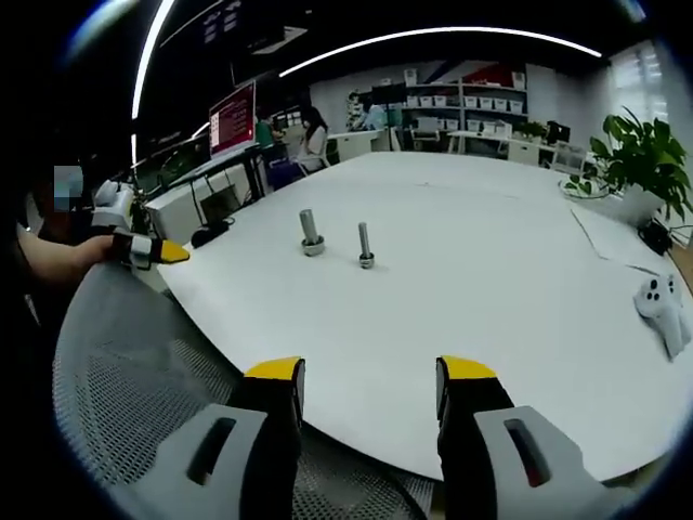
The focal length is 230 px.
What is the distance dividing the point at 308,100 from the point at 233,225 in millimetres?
6008

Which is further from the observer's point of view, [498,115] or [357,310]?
[498,115]

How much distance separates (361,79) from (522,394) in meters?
6.296

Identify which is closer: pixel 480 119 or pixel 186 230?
pixel 186 230

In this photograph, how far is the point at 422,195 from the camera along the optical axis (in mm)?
512

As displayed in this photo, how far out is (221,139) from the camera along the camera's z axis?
71.6 cm

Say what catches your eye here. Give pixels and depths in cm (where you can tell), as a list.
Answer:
- grey mesh chair (130, 379)
- thicker stud (311, 232): 33.4 cm
- potted plant (641, 157)
- white controller (661, 303)

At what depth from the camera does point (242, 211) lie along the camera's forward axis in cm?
61.8

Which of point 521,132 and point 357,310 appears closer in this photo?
point 357,310

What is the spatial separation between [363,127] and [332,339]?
485.3 cm

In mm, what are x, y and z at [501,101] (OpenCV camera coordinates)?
(3111, -3449, 3381)

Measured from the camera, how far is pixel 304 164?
2324 millimetres

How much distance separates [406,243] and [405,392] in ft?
0.748

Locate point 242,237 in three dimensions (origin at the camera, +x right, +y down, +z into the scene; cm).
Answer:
(-25.9, -4.5, 45.2)

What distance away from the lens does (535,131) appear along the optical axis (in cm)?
220.3

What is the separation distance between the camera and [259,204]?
2.140ft

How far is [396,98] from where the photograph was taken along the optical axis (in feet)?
10.280

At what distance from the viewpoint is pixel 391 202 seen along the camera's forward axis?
494 millimetres
